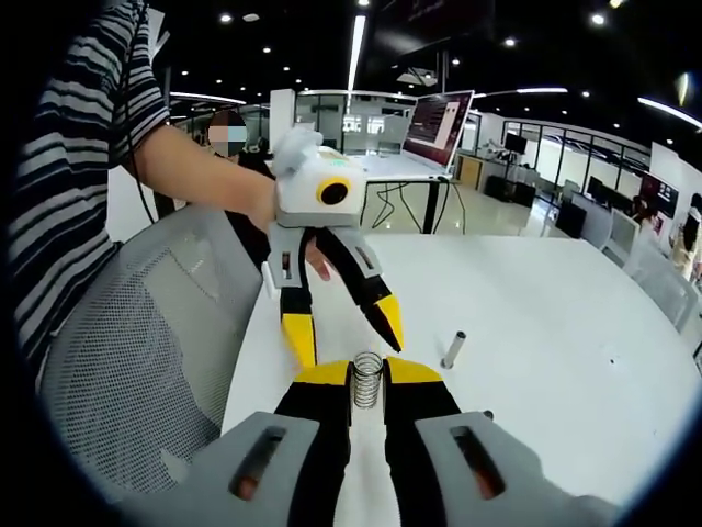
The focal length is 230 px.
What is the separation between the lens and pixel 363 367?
0.116 meters

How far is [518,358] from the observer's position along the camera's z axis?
9.72 inches

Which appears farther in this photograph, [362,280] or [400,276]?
[400,276]

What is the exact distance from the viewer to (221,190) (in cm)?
21.9

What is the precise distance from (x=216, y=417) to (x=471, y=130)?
6458mm

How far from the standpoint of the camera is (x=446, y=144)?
20.51 inches

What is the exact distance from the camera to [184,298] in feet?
0.737

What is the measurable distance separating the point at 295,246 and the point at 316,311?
16.7 centimetres

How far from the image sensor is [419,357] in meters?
0.264

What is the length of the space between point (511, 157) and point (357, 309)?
5.323 meters

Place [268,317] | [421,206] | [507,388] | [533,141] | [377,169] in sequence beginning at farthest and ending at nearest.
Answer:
[533,141] > [421,206] > [377,169] > [268,317] > [507,388]

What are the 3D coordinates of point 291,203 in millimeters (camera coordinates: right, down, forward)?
(-55, -45, 177)

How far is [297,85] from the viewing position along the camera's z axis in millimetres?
4314

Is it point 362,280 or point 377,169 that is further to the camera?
point 377,169

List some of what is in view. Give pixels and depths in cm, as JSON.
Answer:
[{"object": "spring", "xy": [368, 380], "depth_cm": 11.5}]

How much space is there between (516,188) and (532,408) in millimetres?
5110

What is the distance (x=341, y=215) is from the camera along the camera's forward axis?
20.5 cm

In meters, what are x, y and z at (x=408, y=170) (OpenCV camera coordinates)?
(0.126, -0.231, 0.562)
